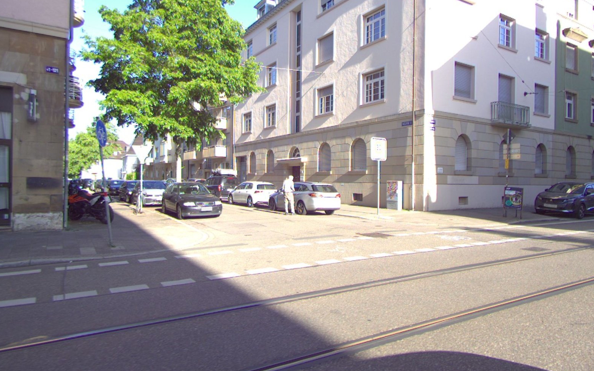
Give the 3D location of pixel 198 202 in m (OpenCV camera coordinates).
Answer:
(-3.80, 0.64, 14.15)

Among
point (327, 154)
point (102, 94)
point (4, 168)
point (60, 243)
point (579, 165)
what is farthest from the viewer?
point (579, 165)

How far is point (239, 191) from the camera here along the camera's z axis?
73.2ft

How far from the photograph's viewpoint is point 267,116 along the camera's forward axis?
31406 mm

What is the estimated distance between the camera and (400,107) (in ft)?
63.1

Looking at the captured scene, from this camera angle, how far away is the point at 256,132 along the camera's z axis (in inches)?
1273

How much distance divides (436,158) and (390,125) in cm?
282

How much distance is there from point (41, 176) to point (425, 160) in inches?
618

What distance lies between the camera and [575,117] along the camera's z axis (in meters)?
27.2

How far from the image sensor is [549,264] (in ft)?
23.1

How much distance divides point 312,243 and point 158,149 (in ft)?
177

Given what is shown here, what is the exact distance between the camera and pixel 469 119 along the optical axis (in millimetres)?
20273

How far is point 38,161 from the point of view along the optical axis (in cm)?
955

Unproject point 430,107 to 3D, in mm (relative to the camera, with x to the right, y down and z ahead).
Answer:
(6377, -3623, 18352)

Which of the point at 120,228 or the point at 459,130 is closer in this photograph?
the point at 120,228

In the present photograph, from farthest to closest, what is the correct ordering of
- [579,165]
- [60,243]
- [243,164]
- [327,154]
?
[243,164] → [579,165] → [327,154] → [60,243]

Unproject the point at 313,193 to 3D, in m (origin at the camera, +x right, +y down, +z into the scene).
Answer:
(0.71, 0.34, 16.43)

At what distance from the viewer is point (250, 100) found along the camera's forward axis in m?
33.2

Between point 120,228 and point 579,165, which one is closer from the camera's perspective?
point 120,228

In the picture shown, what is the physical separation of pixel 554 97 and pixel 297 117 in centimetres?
1684

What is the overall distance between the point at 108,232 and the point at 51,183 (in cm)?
209

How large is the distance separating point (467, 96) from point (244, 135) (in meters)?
19.7

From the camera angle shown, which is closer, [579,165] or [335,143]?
[335,143]
